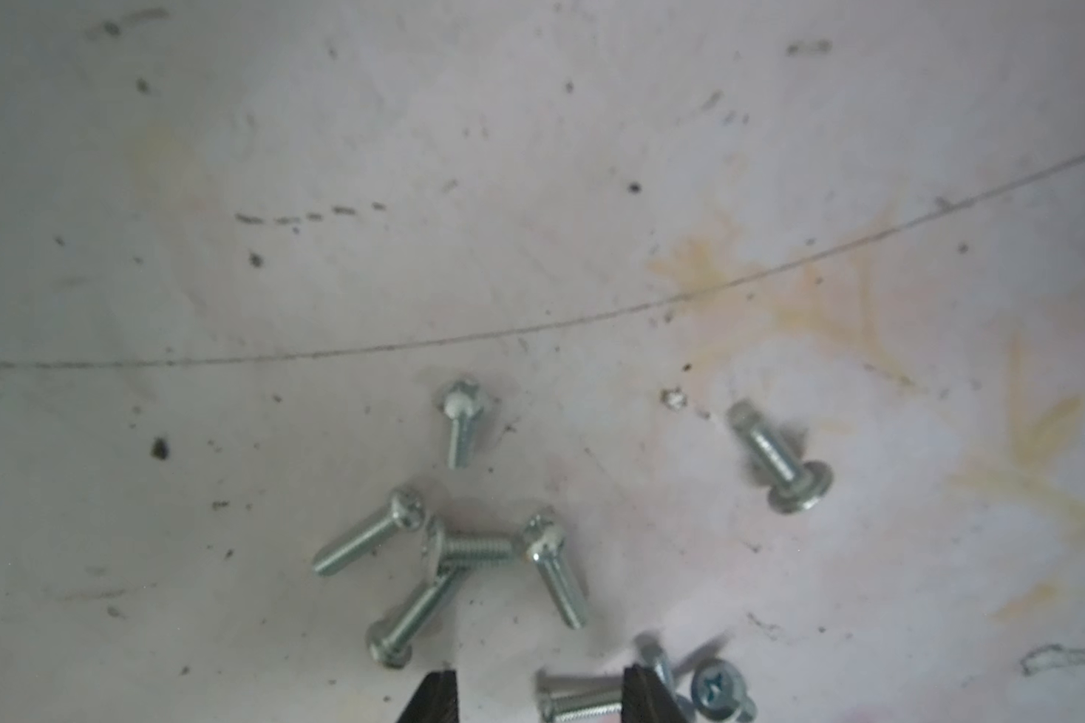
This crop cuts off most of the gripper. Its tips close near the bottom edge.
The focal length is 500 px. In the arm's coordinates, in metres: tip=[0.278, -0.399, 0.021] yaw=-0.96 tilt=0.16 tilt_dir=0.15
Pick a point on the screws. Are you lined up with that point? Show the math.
Screws: at (454, 554)
Spot straight below the gripper: (538, 664)
Gap right in the image ≈ -0.015 m
Gap up in the image ≈ 0.029 m
Image right, in the arm's axes = (cos(yaw), sin(yaw)) = (cos(-0.96), sin(-0.96)) = (0.574, -0.819)
Image up, in the arm's axes = (-sin(yaw), cos(yaw)) = (0.819, 0.574)
Move = gap right · image right + gap up · image up = -0.015 · (0.574, -0.819) + 0.029 · (0.819, 0.574) = (0.015, 0.029) m
Goal = tip + move = (0.278, -0.399) + (0.015, 0.029) = (0.293, -0.370) m
Length of the move = √(0.015² + 0.029²) = 0.033 m
Lined up (within 0.02 m)? 0.033 ≥ 0.02, so no
